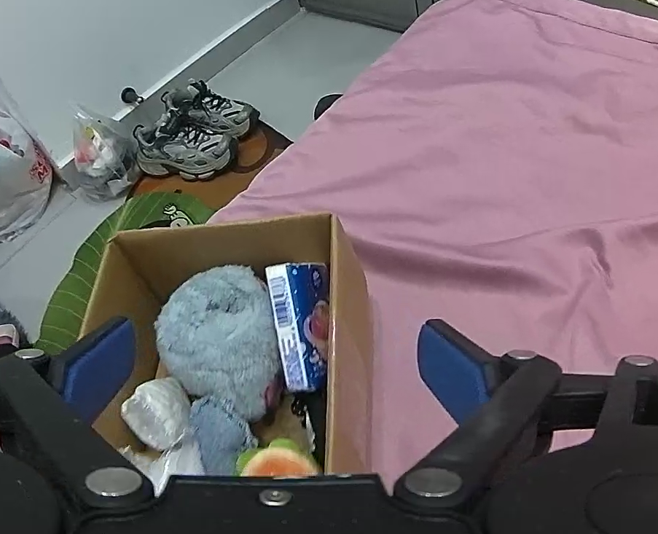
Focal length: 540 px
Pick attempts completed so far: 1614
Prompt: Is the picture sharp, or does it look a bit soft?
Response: It looks a bit soft, with fine details such as small print hard to make out.

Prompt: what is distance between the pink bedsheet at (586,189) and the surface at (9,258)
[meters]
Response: approximately 1.263 m

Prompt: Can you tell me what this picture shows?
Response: A black gripper with blue pads is in front of an open cardboard box holding a fluffy blue-grey item, a blue-and-white package and other things, next to a pink cloth, with a pair of sneakers and plastic bags near the wall.

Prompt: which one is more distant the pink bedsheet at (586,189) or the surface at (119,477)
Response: the pink bedsheet at (586,189)

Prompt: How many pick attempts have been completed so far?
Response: 1614 pick attempts have been completed so far.

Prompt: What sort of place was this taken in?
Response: It looks like a room indoors, with a pale floor and a large pink cloth spread over what seems to be a bed.

